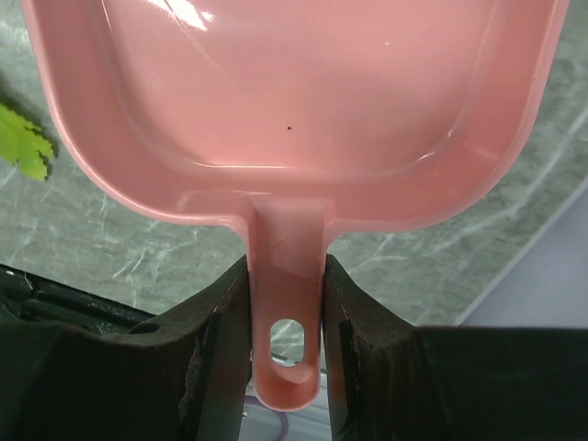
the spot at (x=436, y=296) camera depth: 31.3cm
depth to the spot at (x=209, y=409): 6.9cm
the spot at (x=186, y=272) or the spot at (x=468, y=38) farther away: the spot at (x=186, y=272)
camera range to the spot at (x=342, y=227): 11.5cm
